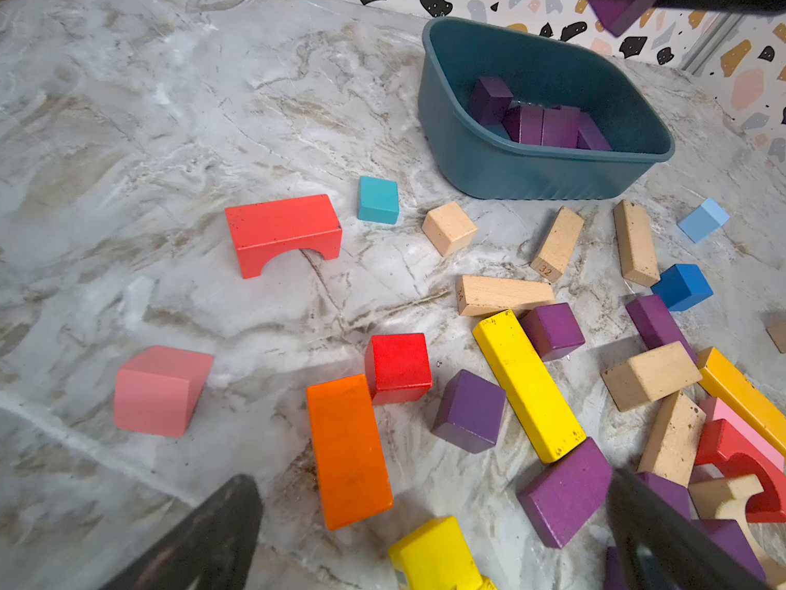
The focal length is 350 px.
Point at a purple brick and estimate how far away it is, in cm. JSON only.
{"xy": [561, 498], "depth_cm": 19.0}
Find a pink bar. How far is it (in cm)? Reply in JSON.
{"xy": [717, 410], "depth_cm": 25.3}
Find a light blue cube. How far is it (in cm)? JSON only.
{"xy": [710, 216], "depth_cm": 36.2}
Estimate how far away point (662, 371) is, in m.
0.237
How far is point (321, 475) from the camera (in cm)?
15.0
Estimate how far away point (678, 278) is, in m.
0.297
